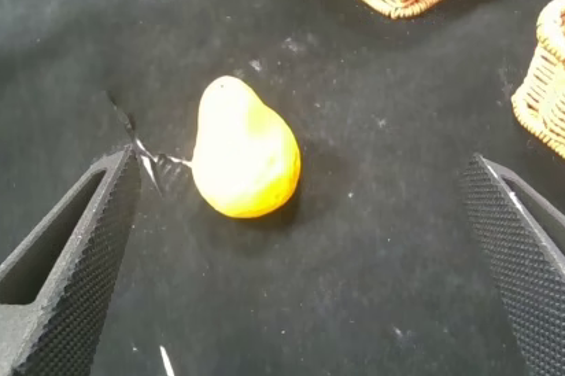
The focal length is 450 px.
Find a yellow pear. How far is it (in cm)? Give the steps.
Pixel: (247, 154)
Edges: (199, 114), (285, 201)
Apparent size = √((285 - 199)² + (201 - 114)²) = 122 px
True size ≈ 7.3 cm
Distance = focal length · true size / apparent size = 450 · 7.3 / 122 = 26.9 cm
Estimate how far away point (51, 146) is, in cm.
38.1
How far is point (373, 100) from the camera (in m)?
0.32
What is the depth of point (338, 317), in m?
0.25
